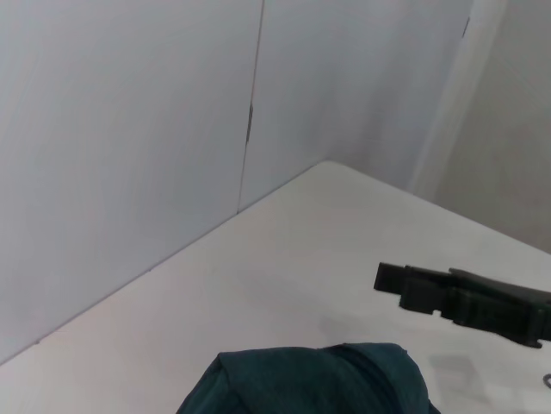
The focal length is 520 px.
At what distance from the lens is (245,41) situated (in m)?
0.501

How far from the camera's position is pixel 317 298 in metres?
0.552

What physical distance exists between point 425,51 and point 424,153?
34.6 cm

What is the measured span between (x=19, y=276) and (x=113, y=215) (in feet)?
0.296

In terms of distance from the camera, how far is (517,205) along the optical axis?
139.3 cm

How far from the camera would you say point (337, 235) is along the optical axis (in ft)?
2.121

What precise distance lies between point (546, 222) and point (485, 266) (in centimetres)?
86.0

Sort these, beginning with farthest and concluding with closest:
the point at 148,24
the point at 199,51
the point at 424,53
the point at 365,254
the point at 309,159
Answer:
the point at 424,53, the point at 309,159, the point at 365,254, the point at 199,51, the point at 148,24

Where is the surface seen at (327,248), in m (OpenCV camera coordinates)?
(0.068, 0.047, 0.622)

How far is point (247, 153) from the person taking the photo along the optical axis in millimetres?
599

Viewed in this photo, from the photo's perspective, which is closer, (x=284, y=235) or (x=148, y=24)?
(x=148, y=24)

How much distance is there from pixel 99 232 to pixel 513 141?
1.187 meters

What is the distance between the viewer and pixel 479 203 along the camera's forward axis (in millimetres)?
1445

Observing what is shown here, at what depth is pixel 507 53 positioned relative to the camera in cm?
126.9

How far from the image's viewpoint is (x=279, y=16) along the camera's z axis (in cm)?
52.8

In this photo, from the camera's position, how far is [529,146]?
4.352 feet

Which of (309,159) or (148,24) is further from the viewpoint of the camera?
(309,159)

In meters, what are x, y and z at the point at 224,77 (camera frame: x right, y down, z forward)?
(-0.043, -0.126, 0.498)

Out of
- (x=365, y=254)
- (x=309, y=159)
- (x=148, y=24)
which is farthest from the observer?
(x=309, y=159)

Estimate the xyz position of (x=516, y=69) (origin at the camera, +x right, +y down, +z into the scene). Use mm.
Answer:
(592, -338, 1275)

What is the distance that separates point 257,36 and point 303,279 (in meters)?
0.257

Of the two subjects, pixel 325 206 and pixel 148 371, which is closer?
pixel 148 371

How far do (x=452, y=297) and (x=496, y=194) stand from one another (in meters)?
1.131
